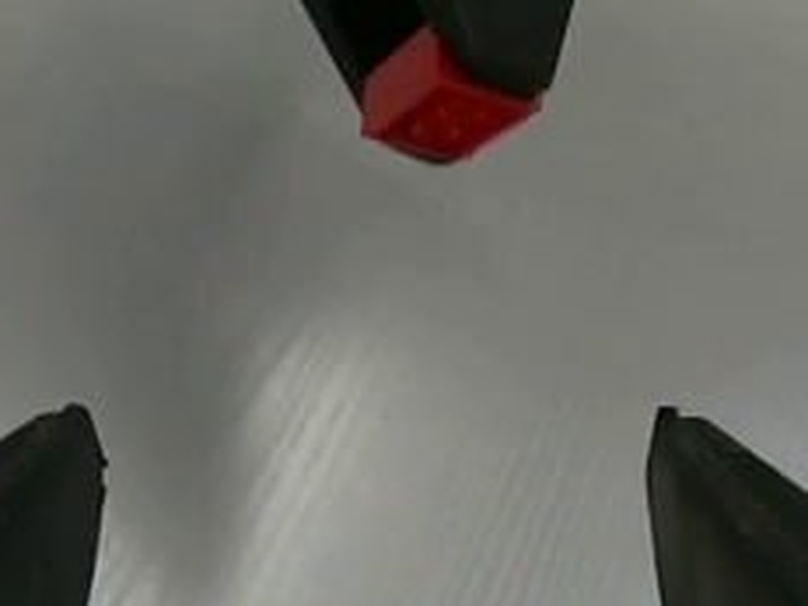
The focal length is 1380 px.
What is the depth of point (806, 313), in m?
0.421
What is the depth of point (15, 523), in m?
0.121
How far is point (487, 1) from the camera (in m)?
0.171
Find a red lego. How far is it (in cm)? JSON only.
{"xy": [428, 106], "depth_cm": 18.2}
